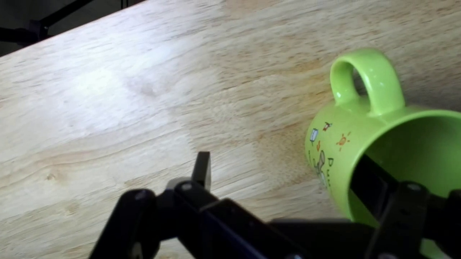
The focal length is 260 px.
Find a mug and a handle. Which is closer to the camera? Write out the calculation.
Mug: at (407, 135), depth ≈ 21.4 cm
Handle: at (365, 59), depth ≈ 15.7 cm
Comparison: 15.7 < 21.4
Answer: handle
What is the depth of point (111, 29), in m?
0.218
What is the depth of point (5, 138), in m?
0.244
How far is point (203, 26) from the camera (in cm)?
21.5
